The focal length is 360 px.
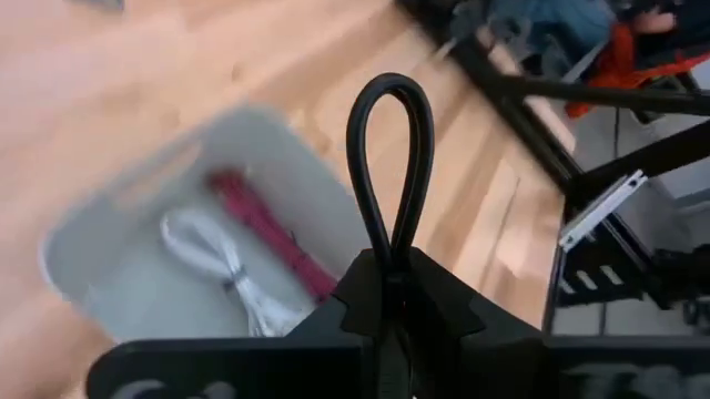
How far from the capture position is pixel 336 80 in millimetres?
380

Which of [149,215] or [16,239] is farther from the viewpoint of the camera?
[149,215]

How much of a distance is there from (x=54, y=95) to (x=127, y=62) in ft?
0.177

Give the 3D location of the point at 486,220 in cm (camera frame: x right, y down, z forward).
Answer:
(15.6, 2.1, 43.8)

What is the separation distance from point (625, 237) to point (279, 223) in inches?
24.27

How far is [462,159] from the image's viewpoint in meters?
0.457

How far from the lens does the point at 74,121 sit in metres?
0.227

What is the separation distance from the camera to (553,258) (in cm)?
49.4

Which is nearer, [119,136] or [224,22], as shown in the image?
[119,136]

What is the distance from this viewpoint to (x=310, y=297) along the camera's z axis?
269 millimetres

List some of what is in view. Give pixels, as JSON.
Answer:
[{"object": "maroon cable", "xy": [266, 226]}, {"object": "white cable", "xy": [216, 261]}]

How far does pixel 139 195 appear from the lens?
232 mm

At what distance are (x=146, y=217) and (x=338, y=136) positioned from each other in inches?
7.26

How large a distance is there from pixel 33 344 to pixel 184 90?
189 mm

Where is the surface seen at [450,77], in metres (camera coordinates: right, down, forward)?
(0.133, -0.181, 0.515)

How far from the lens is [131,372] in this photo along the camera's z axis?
36mm

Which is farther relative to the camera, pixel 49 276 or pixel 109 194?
pixel 109 194

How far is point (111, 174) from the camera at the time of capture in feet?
0.747
